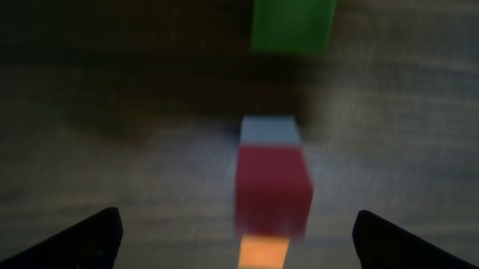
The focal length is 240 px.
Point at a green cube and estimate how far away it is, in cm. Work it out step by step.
Position in the image: (292, 26)
Opposite edges: (252, 22), (331, 28)
Size in the image = sqrt((331 - 252)**2 + (28 - 22)**2) = 79 px
True size ~ 2.6 cm
Depth = focal length * true size / size in the image = 240 * 2.6 / 79 = 7.9 cm
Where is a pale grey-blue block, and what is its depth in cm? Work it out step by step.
Position in the image: (269, 129)
Opposite edges: (241, 129), (298, 131)
Size in the image = sqrt((298 - 241)**2 + (131 - 129)**2) = 57 px
True size ~ 2.5 cm
Depth = focal length * true size / size in the image = 240 * 2.5 / 57 = 10.5 cm
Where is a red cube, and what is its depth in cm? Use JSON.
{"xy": [273, 187], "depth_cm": 7.6}
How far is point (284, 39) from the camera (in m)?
0.081
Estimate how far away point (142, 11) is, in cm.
10.3
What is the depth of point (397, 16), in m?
0.098
